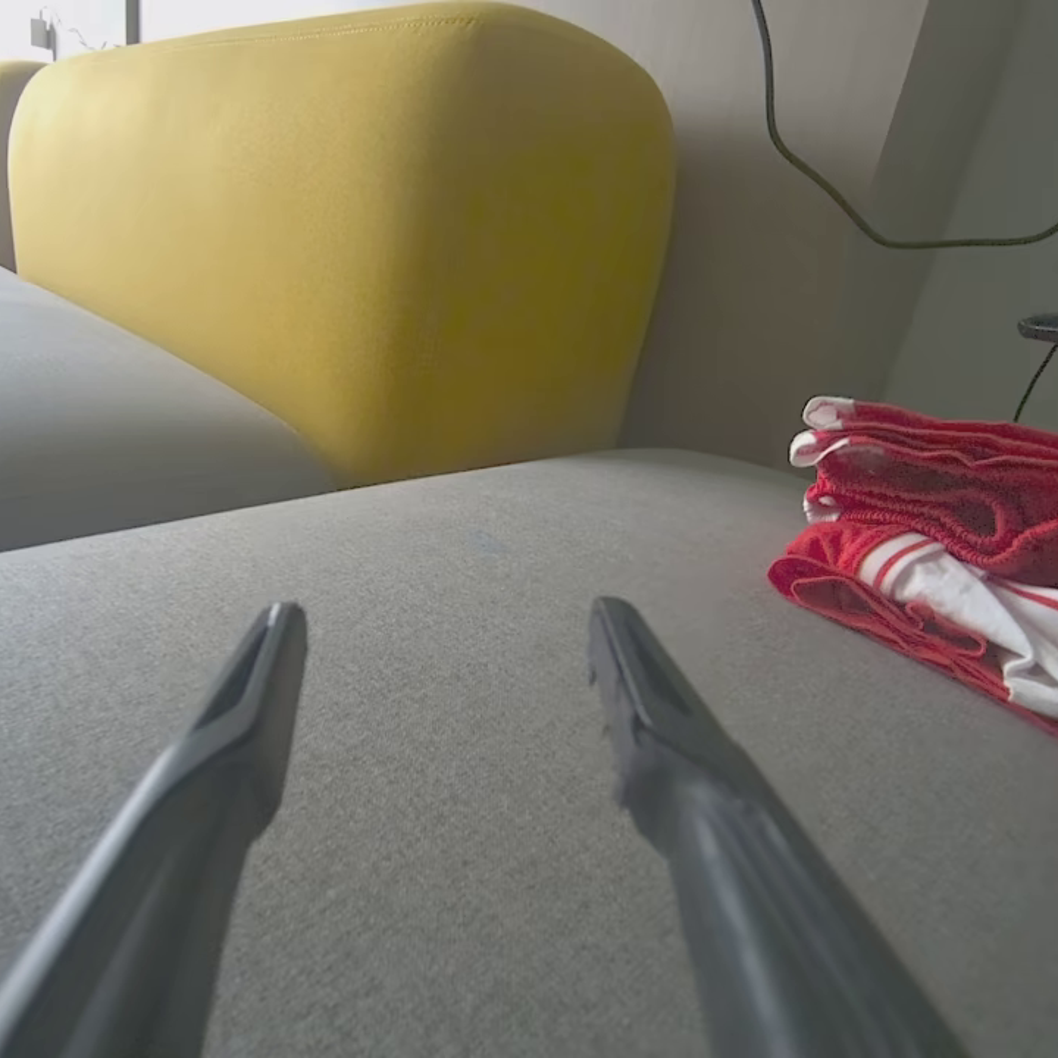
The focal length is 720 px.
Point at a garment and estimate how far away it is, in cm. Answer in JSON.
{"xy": [999, 573], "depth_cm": 28.5}
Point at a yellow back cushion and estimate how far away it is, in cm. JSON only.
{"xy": [341, 221], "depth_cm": 54.5}
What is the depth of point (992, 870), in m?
0.19
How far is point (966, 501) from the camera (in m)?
0.30
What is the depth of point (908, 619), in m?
0.29
